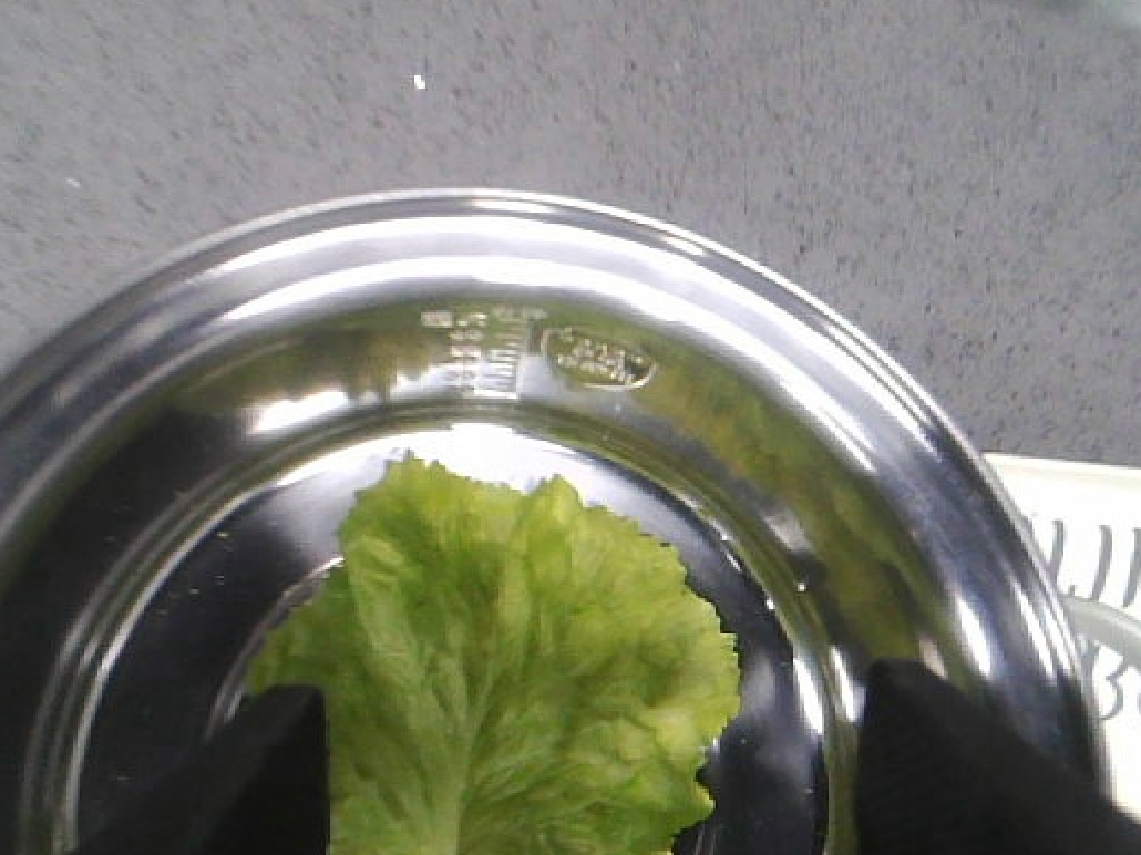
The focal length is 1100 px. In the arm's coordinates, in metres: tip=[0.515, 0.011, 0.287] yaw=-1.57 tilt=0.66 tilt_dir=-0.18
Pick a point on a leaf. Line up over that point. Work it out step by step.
Leaf: at (517, 658)
Going straight down, the gripper lands at: (491, 761)
Error right in the picture ≈ 0.006 m
Error up in the picture ≈ 0.023 m
Picture right, in the arm's axes = (cos(yaw), sin(yaw)) = (cos(-1.57), sin(-1.57)) = (0.001, -1.000)
Picture up, in the arm's axes = (-sin(yaw), cos(yaw)) = (1.000, 0.001)
Move = error right · picture right + error up · picture up = 0.006 · (0.001, -1.000) + 0.023 · (1.000, 0.001) = (0.023, -0.006) m
Target = tip + move = (0.515, 0.011) + (0.023, -0.006) = (0.538, 0.005) m
Distance to move = √(0.023² + (-0.006)²) = 0.024 m
Lined up already (within 0.02 m)? 0.024 ≥ 0.02, so no
